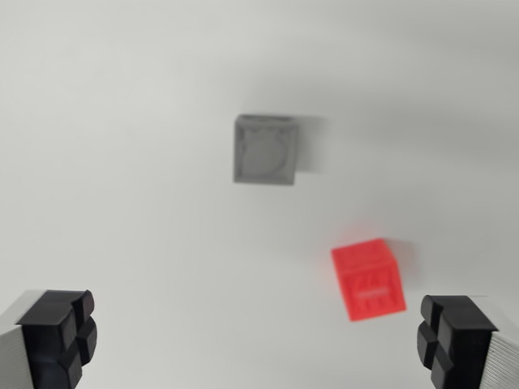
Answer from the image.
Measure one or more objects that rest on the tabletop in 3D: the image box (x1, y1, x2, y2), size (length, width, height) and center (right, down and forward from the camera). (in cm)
- red cube: [332, 239, 405, 321]; [5.6, 5.4, 5.4]; [10.5, 8.1, 40.5] cm

